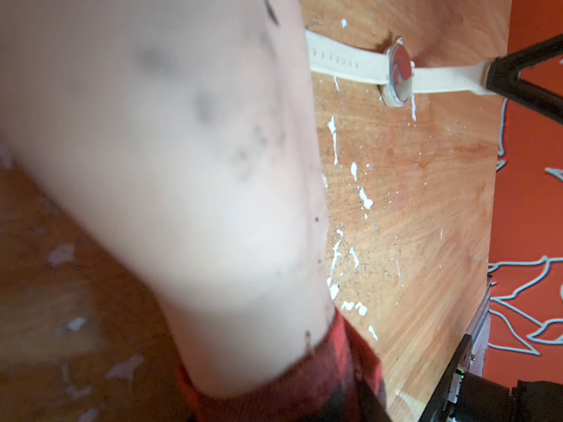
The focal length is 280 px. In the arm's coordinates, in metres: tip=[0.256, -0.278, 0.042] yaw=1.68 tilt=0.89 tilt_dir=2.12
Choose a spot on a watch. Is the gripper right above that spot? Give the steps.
Watch: pixel (388, 69)
Where the gripper would land: (245, 366)
Gap right in the picture ~ 0.099 m
Gap up in the picture ~ 0.132 m
Picture right, in the arm's axes = (cos(yaw), sin(yaw)) = (cos(1.68), sin(1.68)) = (-0.109, 0.994)
Picture up, in the arm's axes = (-sin(yaw), cos(yaw)) = (-0.994, -0.109)
Move = gap right * picture right + gap up * picture up = 0.099 * (-0.109, 0.994) + 0.132 * (-0.994, -0.109) = (-0.142, 0.084) m
Goal = tip + move = (0.256, -0.278) + (-0.142, 0.084) = (0.114, -0.194) m
Distance to move = sqrt((-0.142)**2 + 0.084**2) = 0.165 m
Lined up (within 0.02 m)? 0.165 >= 0.02, so no
